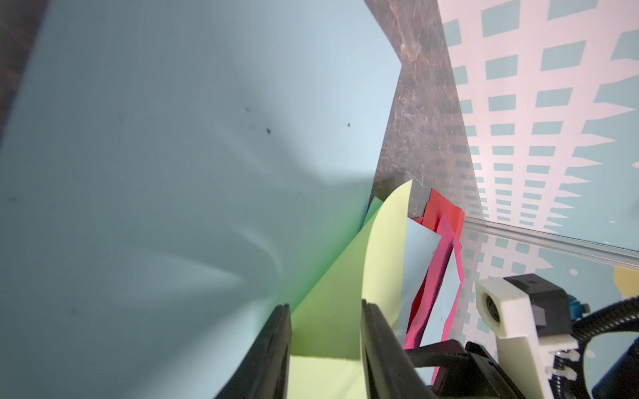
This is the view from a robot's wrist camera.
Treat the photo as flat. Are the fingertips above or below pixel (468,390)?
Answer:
The fingertips appear above pixel (468,390) in the photo.
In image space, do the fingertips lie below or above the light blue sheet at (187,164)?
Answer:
In the photo, the fingertips are below the light blue sheet at (187,164).
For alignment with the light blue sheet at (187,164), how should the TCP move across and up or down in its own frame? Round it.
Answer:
It's 0.04 meters left and 0.06 meters up.
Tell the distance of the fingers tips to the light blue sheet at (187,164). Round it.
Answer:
I estimate 0.08 meters.
